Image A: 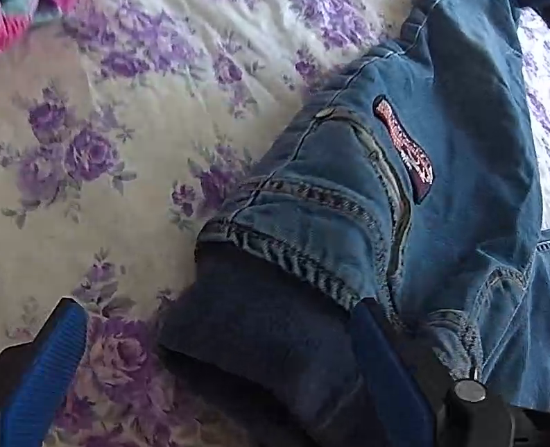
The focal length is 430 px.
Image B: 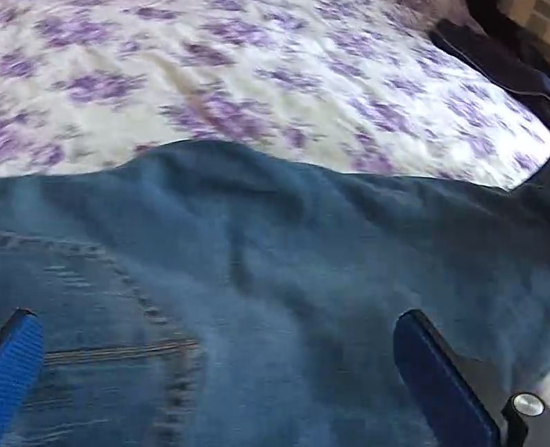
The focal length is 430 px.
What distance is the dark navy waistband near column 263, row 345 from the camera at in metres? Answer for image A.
~0.125 metres
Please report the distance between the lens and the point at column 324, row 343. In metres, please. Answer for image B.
~0.175 metres
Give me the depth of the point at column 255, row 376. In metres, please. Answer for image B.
~0.153 metres
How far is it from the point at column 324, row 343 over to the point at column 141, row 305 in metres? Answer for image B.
~0.076 metres
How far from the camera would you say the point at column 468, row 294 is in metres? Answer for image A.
~0.188 metres
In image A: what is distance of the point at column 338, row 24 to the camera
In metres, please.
~0.289 metres
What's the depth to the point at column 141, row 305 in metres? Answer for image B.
~0.156 metres
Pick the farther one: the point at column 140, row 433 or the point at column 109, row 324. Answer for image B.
The point at column 109, row 324
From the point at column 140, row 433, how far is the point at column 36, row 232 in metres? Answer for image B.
~0.088 metres
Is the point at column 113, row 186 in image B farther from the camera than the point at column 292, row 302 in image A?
Yep
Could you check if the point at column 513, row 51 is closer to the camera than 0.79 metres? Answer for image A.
Yep
